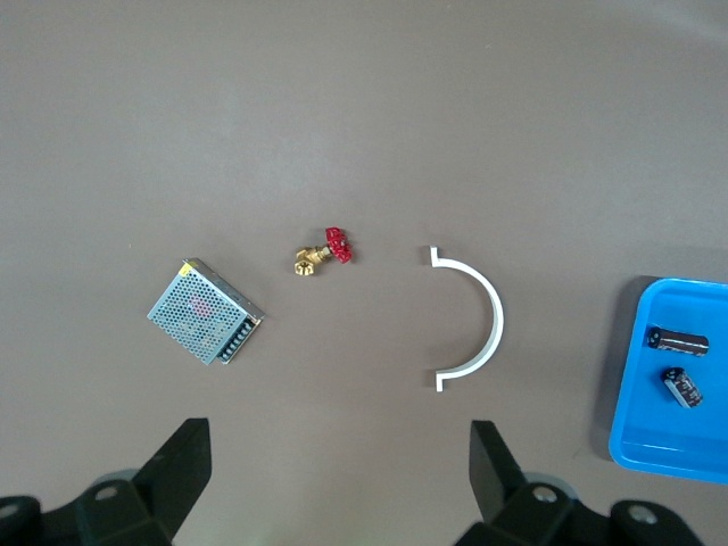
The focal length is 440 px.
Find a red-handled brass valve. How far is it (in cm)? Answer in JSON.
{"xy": [309, 256], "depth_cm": 58.6}
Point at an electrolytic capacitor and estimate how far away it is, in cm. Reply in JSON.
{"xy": [676, 380], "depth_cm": 57.9}
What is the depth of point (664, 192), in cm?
56.5
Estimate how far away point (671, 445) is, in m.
0.609
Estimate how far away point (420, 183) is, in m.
0.589
